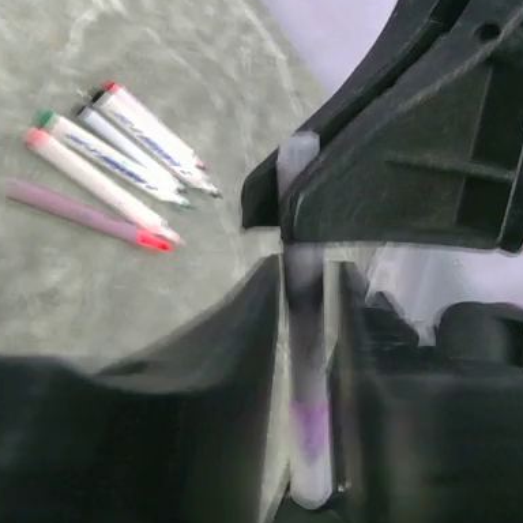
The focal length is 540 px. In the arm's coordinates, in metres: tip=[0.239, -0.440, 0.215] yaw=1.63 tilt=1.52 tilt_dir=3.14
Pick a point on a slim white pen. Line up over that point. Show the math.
Slim white pen: pixel (308, 451)
Spot straight below the gripper: (309, 271)
Gap right in the picture ≈ 0.030 m
Gap up in the picture ≈ -0.040 m
Picture right, in the arm's axes = (cos(yaw), sin(yaw)) = (cos(1.63), sin(1.63)) = (-0.059, 0.998)
Picture up, in the arm's axes = (-sin(yaw), cos(yaw)) = (-0.998, -0.059)
Move = gap right × picture right + gap up × picture up = 0.030 × (-0.059, 0.998) + (-0.040) × (-0.998, -0.059) = (0.038, 0.032) m
Target = tip + move = (0.239, -0.440) + (0.038, 0.032) = (0.277, -0.408) m
Distance to move = √(0.038² + 0.032²) = 0.050 m
Lined up already (within 0.02 m)? 0.050 ≥ 0.02, so no
